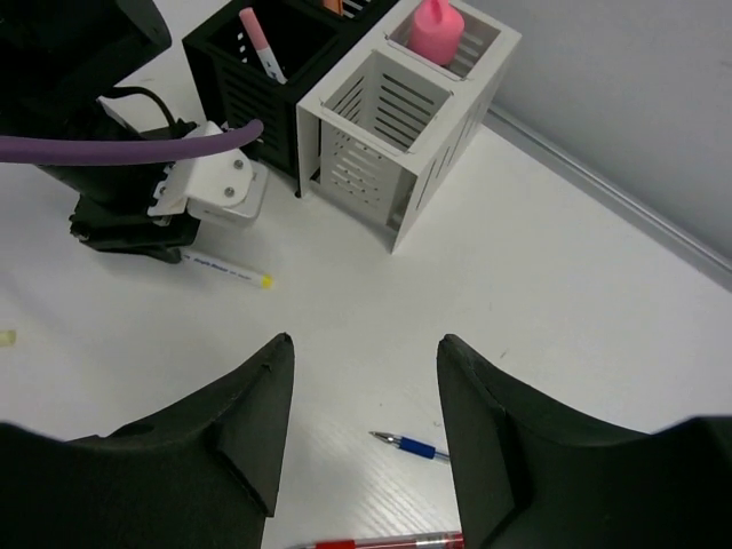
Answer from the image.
hey which is further back, the spot at pixel [119, 214] or the black holder seen at [223, 82] The black holder seen at [223, 82].
Tell me how far into the scene the spot at pixel [454, 97] sits, measured from the camera. In millimetres, please. 353 mm.
Which is closer to the camera if you compare the spot at pixel [127, 308] and the spot at pixel [187, 181]? The spot at pixel [187, 181].
Given the spot at pixel [460, 241] and the spot at pixel [145, 247], return the one closer to the camera. The spot at pixel [145, 247].
Tell me how far it is between the black holder seen at [223, 82] and the spot at pixel [119, 214]. In millimetres, please. 149 mm.
The spot at pixel [399, 53] closer than 200 mm to the lens? Return a boolean. False
